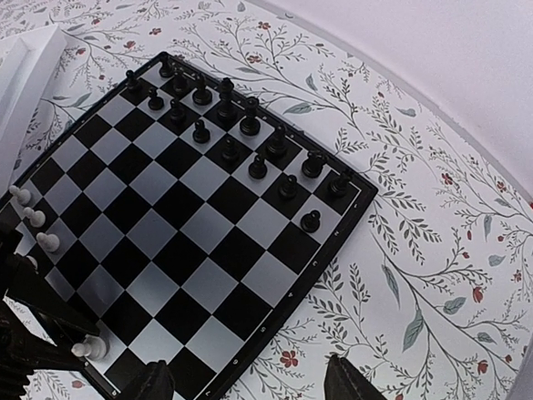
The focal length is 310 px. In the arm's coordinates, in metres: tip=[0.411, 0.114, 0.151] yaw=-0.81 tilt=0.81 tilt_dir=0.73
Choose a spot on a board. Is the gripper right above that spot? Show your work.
Board: at (185, 255)
Where the gripper would land: (241, 351)
Offset right in the image ≈ -0.041 m
Offset up in the image ≈ 0.073 m
Image right, in the arm's axes = (cos(yaw), sin(yaw)) = (cos(-0.81), sin(-0.81)) = (0.689, -0.724)
Image up, in the arm's axes = (-sin(yaw), cos(yaw)) = (0.724, 0.689)
Move = offset right · image right + offset up · image up = -0.041 · (0.689, -0.724) + 0.073 · (0.724, 0.689) = (0.025, 0.080) m
Target = tip + move = (0.411, 0.114) + (0.025, 0.080) = (0.436, 0.194) m
Length of the move = √(0.025² + 0.080²) = 0.084 m
Lined up (within 0.02 m)? 0.084 ≥ 0.02, so no
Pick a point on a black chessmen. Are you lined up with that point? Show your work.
Black chessmen: at (251, 123)
Where the gripper would land: (241, 351)
Offset right in the image ≈ 0.012 m
Offset up in the image ≈ 0.190 m
Image right, in the arm's axes = (cos(yaw), sin(yaw)) = (cos(-0.81), sin(-0.81)) = (0.689, -0.724)
Image up, in the arm's axes = (-sin(yaw), cos(yaw)) = (0.724, 0.689)
Move = offset right · image right + offset up · image up = 0.012 · (0.689, -0.724) + 0.190 · (0.724, 0.689) = (0.146, 0.122) m
Target = tip + move = (0.411, 0.114) + (0.146, 0.122) = (0.557, 0.236) m
Length of the move = √(0.146² + 0.122²) = 0.190 m
Lined up (within 0.02 m)? 0.190 ≥ 0.02, so no
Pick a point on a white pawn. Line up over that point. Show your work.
White pawn: at (35, 218)
Where the gripper would land: (241, 351)
Offset right in the image ≈ -0.181 m
Offset up in the image ≈ 0.102 m
Image right, in the arm's axes = (cos(yaw), sin(yaw)) = (cos(-0.81), sin(-0.81)) = (0.689, -0.724)
Image up, in the arm's axes = (-sin(yaw), cos(yaw)) = (0.724, 0.689)
Move = offset right · image right + offset up · image up = -0.181 · (0.689, -0.724) + 0.102 · (0.724, 0.689) = (-0.051, 0.201) m
Target = tip + move = (0.411, 0.114) + (-0.051, 0.201) = (0.360, 0.315) m
Length of the move = √((-0.051)² + 0.201²) = 0.207 m
Lined up already (within 0.02 m)? 0.207 ≥ 0.02, so no
